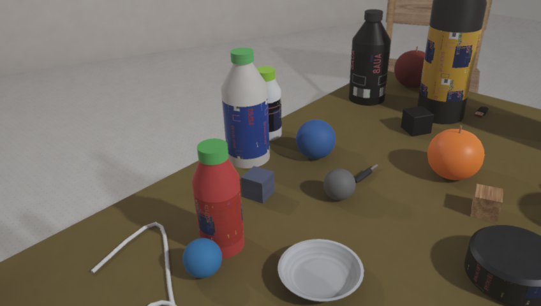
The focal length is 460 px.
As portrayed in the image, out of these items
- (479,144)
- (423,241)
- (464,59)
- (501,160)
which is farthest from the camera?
(464,59)

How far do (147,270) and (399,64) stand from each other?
60.0cm

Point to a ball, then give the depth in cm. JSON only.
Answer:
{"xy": [202, 257], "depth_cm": 45.3}

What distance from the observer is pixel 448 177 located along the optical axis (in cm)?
59.7

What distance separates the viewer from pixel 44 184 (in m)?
2.168

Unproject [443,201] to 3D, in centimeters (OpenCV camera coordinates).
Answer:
(21.6, 6.0, 57.5)

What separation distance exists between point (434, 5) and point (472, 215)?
32.7cm

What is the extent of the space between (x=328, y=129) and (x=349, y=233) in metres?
0.169

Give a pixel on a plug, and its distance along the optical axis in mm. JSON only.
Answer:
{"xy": [365, 174], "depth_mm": 618}

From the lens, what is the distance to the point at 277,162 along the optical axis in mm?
664

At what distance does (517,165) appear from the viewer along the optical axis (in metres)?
0.640

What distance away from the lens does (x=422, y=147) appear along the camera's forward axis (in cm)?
68.9

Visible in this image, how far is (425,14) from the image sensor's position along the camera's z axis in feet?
6.587

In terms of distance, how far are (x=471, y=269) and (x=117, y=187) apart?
190.4 centimetres

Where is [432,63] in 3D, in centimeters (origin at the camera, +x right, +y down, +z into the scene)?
(25.1, -13.9, 71.7)

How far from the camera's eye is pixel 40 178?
7.258 feet

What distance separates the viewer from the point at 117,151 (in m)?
2.418

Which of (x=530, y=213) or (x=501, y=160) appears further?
(x=501, y=160)

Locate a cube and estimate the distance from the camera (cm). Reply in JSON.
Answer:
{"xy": [417, 121], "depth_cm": 70.5}
